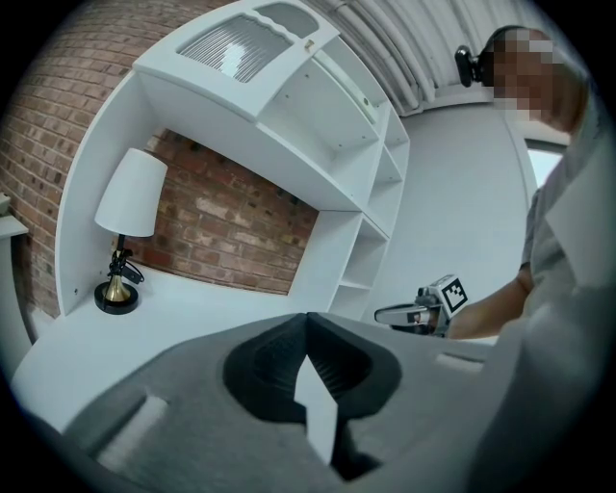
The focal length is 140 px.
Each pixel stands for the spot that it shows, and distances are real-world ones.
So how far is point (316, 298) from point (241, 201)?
46.2 cm.
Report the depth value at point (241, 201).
51.6 cm.
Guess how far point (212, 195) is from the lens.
45.2 cm.
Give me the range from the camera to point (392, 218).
65.4 cm.
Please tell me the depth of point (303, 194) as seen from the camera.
53.6 cm.
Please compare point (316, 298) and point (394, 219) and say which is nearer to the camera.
Point (316, 298).
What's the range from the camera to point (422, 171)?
86.1 cm.
